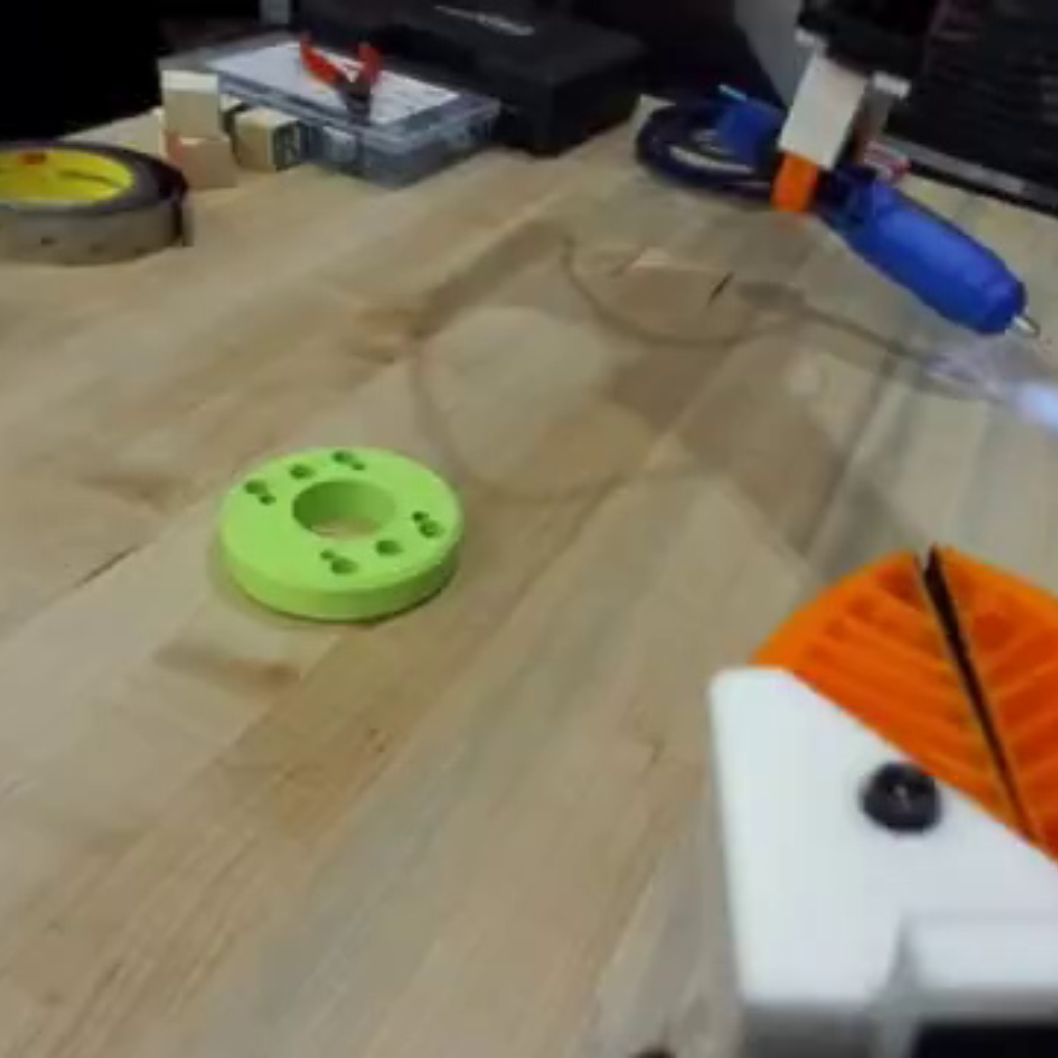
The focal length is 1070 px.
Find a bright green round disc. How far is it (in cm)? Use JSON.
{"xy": [339, 518], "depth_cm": 42.2}
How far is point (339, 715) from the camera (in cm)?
35.4
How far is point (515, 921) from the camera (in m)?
0.31
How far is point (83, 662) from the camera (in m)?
0.35
